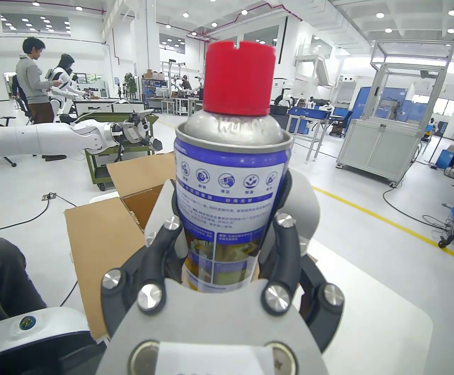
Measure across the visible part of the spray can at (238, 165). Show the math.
Physical span ≈ 5.6 cm
Edge pixels: (176, 169), (287, 163)
Span in the image = √((287 − 176)² + (169 − 163)²) = 111 px
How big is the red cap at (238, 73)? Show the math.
Physical span ≈ 2.9 cm
Edge pixels: (236, 114), (241, 41)
Span in the image = √((241 − 236)² + (114 − 41)²) = 73 px
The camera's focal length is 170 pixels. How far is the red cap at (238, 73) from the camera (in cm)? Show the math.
Depth = focal length × physical span ÷ span in the image = 170 × 2.9 ÷ 73 = 6.8 cm
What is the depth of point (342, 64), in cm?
510.9
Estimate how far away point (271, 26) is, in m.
5.146
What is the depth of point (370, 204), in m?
2.055
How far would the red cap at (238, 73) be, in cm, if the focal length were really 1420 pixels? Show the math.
Depth = focal length × physical span ÷ span in the image = 1420 × 2.9 ÷ 73 = 56.4 cm
